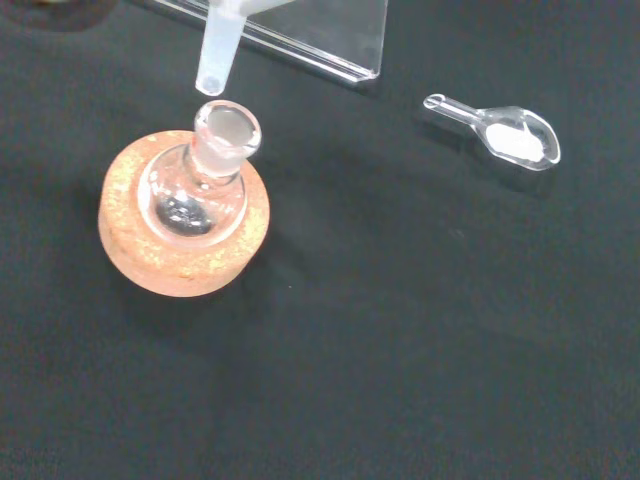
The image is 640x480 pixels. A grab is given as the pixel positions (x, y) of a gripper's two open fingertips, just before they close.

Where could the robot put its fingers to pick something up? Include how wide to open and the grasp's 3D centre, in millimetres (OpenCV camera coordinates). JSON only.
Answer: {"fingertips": [[132, 135], [282, 152]], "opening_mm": 67, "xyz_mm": [-49, -43, 272]}

